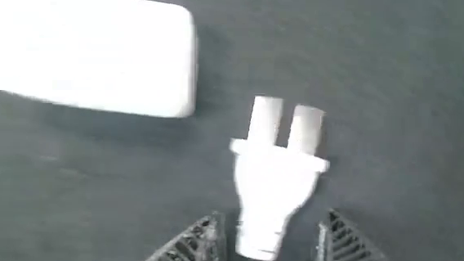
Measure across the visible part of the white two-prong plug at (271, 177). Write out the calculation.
Physical span ~ 3.0 cm
Edges: (235, 156), (308, 198)
Apparent span = sqrt((308 - 235)**2 + (198 - 156)**2) = 84 px
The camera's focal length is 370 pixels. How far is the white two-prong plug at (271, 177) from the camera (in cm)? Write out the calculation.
Distance from the camera = focal length * physical span / apparent span = 370 * 3.0 / 84 = 13.2 cm
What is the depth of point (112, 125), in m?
0.13
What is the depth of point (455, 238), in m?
0.14
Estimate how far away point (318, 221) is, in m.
0.13
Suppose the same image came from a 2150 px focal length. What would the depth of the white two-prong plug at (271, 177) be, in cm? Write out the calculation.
Distance from the camera = focal length * physical span / apparent span = 2150 * 3.0 / 84 = 76.8 cm
